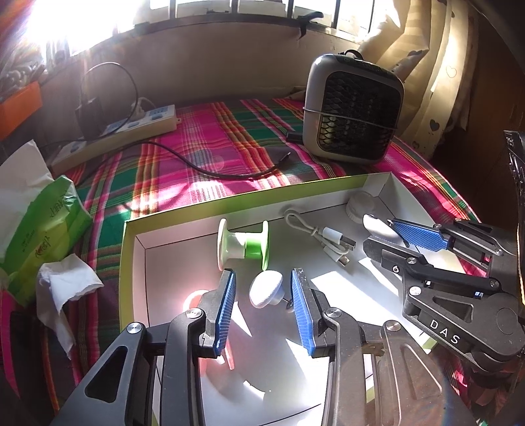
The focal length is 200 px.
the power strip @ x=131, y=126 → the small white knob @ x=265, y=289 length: 32 centimeters
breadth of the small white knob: 2 centimeters
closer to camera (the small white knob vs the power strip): The small white knob
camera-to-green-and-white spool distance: 12 centimeters
